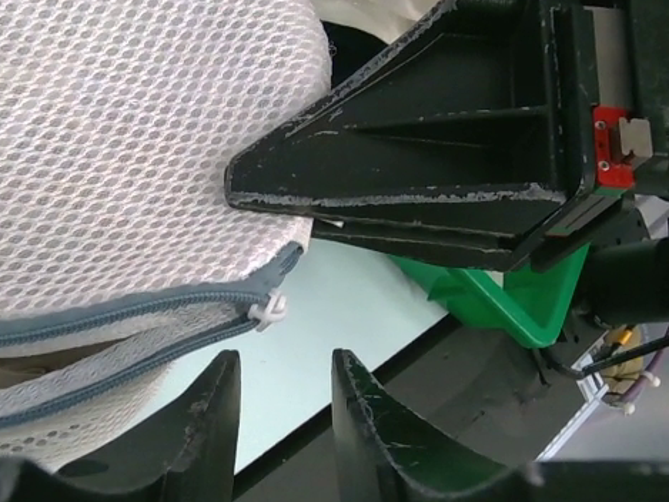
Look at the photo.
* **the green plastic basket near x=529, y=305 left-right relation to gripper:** right
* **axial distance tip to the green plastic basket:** 5.4 inches
